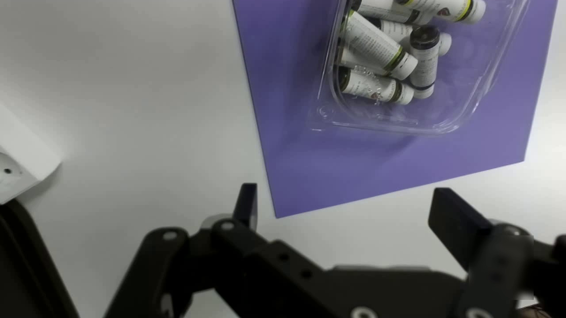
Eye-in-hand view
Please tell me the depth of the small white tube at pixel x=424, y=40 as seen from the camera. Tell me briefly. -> Approximately 28.0 cm.
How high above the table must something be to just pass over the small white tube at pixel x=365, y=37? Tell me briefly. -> It reaches 5.4 cm.
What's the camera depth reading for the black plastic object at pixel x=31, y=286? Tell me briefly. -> That's 36.1 cm.
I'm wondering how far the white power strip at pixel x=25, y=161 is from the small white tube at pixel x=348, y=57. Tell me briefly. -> I'd say 30.3 cm.
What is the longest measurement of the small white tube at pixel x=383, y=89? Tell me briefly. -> I'd put the small white tube at pixel x=383, y=89 at 7.9 cm.
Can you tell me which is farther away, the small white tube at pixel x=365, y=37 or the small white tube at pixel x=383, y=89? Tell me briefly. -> The small white tube at pixel x=383, y=89, I'd say.
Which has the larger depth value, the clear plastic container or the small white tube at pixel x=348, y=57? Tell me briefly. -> It's the clear plastic container.
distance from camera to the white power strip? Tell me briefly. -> 28.7 cm, roughly.
